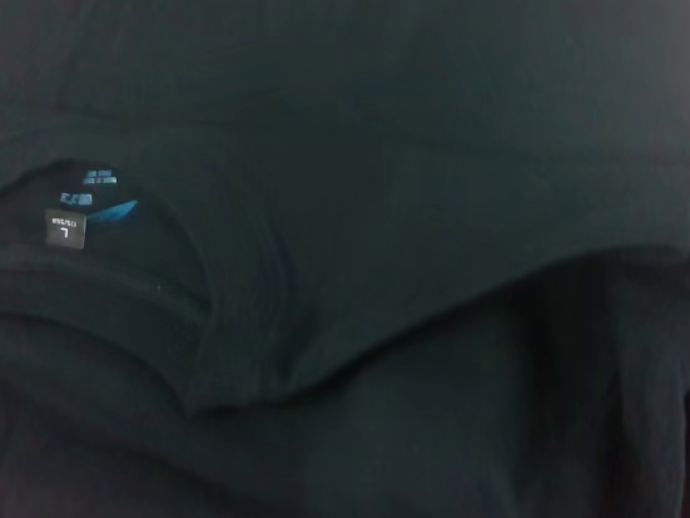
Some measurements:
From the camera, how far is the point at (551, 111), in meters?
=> 0.26 m
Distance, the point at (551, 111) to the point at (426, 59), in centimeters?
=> 5 cm
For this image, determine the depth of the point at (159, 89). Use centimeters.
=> 34 cm
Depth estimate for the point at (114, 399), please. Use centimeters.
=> 27 cm
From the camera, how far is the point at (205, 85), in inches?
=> 13 in
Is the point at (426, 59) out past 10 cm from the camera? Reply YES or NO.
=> YES
